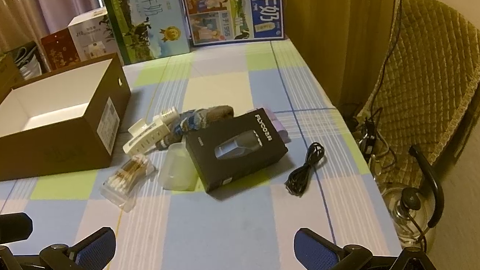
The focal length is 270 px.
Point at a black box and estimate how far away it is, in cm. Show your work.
Position in the image: (228, 150)
Edge pixels: (194, 164), (275, 129)
Span in the image = √((275 − 194)² + (164 − 129)²) = 88 px
Actual span ≈ 12.6 cm
Distance = focal length × actual span / span in the image = 270 × 12.6 / 88 = 38.7 cm
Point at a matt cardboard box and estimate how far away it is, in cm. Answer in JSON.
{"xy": [91, 31], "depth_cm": 66.5}
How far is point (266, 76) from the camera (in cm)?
59.1
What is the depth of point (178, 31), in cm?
69.3
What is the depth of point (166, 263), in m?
0.325
